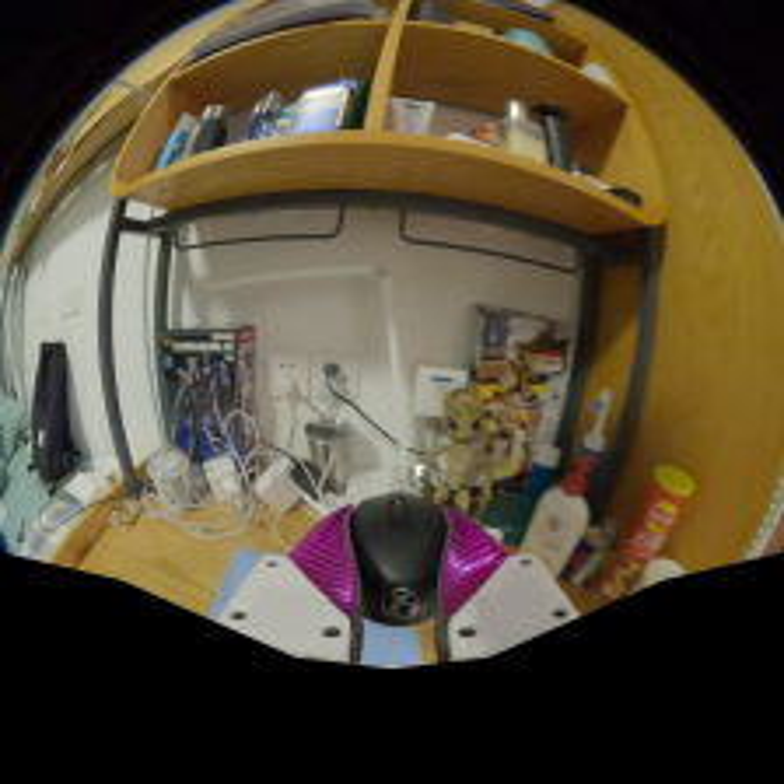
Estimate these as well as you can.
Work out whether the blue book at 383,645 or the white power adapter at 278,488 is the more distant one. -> The white power adapter is farther.
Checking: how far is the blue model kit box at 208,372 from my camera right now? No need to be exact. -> Roughly 49 cm.
